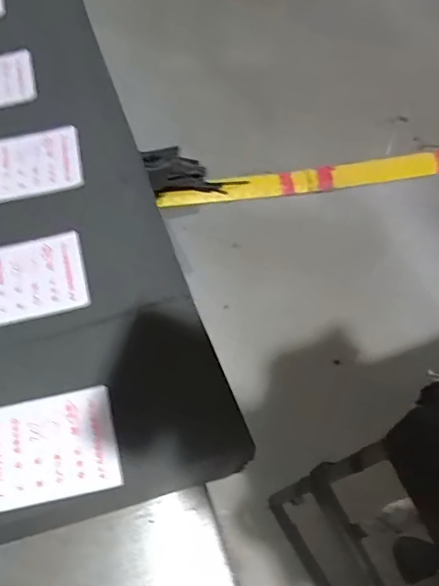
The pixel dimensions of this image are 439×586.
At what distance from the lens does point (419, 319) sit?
1.44 metres

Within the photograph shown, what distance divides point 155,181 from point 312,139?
758 millimetres

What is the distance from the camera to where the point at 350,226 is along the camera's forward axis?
1550mm

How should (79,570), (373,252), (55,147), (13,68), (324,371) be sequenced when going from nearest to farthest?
(79,570) → (55,147) → (13,68) → (324,371) → (373,252)

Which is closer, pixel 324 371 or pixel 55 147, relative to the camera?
pixel 55 147

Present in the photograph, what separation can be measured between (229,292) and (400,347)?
0.50 meters

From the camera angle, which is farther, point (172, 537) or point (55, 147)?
point (55, 147)

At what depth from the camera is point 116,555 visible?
324mm

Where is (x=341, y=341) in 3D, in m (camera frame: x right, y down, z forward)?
(0.331, 0.149, 1.371)

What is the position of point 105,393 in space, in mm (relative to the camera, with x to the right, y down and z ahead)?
(-84, 75, 334)

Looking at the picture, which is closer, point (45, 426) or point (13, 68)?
point (45, 426)

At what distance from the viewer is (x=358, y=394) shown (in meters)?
1.33

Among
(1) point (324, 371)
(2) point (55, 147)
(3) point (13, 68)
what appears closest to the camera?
(2) point (55, 147)

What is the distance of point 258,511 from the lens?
1.09 metres

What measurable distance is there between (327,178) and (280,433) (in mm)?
859

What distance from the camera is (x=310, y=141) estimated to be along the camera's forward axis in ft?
6.74

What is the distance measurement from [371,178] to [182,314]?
150.6 cm

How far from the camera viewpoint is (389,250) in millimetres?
1559

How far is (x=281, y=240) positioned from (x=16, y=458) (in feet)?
4.10

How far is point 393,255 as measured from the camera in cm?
154.6

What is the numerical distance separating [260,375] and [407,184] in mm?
830

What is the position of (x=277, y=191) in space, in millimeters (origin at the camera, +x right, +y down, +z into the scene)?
(173, -297, 1666)

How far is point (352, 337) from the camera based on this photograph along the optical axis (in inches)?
54.51
